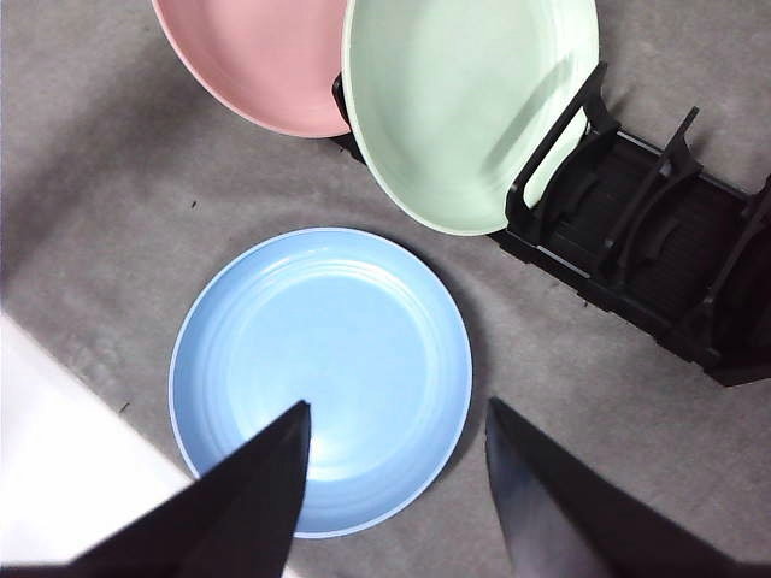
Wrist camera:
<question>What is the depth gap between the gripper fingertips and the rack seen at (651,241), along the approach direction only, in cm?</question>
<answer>24 cm</answer>
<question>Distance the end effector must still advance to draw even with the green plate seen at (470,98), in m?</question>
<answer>0.27 m</answer>
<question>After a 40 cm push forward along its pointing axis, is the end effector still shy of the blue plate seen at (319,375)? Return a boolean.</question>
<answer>false</answer>
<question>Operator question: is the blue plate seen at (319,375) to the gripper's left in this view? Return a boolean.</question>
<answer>true</answer>
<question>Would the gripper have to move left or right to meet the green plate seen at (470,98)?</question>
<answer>right</answer>
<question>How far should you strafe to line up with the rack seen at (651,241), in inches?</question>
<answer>7 in to the right</answer>
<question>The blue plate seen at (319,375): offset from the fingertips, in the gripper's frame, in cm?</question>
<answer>5 cm to the left, 12 cm down and 22 cm forward</answer>
